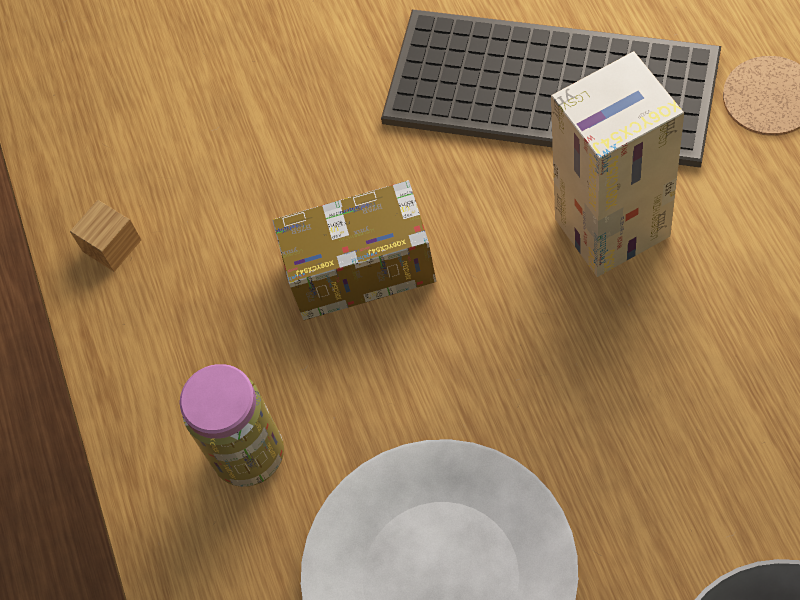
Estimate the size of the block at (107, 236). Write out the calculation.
Real size ≈ 5.4 cm
Edges: (84, 216), (128, 254)
Apparent size = √((128 - 84)² + (254 - 216)²) = 58 px
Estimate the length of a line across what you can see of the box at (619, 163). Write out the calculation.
Real size ≈ 10.5 cm
Edges: (553, 166), (678, 161)
Apparent size = √((678 - 553)² + (166 - 161)²) = 125 px
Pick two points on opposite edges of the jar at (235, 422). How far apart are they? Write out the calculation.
Real size ≈ 6.1 cm
Edges: (197, 443), (266, 407)
Apparent size = √((266 - 197)² + (443 - 407)²) = 78 px
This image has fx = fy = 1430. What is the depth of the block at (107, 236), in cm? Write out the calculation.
Depth = focal length × real size / apparent size = 1430 × 5.4 / 58 = 133.1 cm
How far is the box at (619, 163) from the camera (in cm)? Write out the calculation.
Depth = focal length × real size / apparent size = 1430 × 10.5 / 125 = 120.1 cm
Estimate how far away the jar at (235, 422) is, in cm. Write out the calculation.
Depth = focal length × real size / apparent size = 1430 × 6.1 / 78 = 111.8 cm
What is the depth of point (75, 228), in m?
1.306
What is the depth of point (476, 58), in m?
1.369
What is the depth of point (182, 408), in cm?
111.9
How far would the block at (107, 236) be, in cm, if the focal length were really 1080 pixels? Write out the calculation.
Depth = focal length × real size / apparent size = 1080 × 5.4 / 58 = 100.6 cm
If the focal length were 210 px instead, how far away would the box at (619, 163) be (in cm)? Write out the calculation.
Depth = focal length × real size / apparent size = 210 × 10.5 / 125 = 17.6 cm
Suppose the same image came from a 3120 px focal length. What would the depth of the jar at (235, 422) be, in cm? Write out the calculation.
Depth = focal length × real size / apparent size = 3120 × 6.1 / 78 = 244.0 cm
